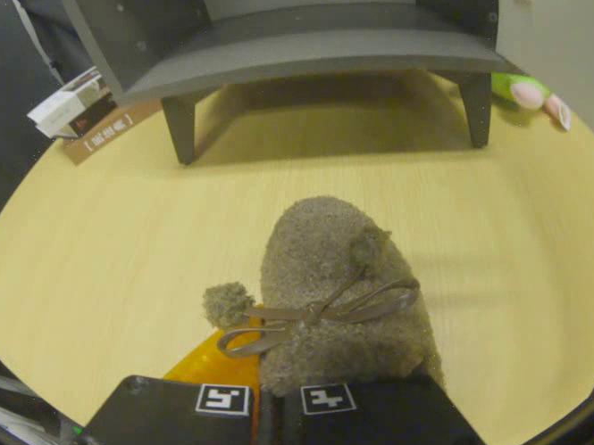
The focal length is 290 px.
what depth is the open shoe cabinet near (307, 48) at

201 millimetres

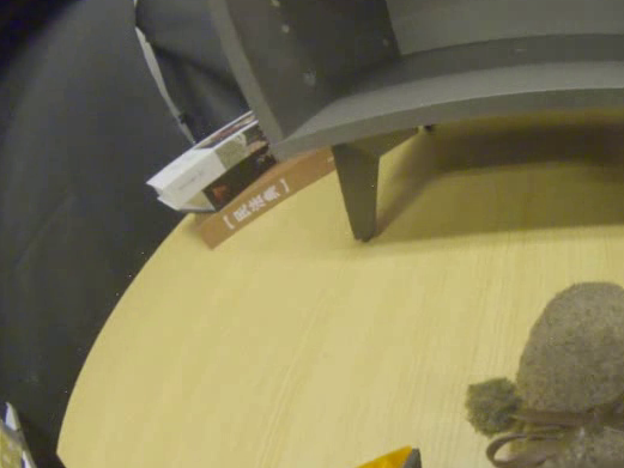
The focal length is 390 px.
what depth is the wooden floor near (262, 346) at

306 millimetres

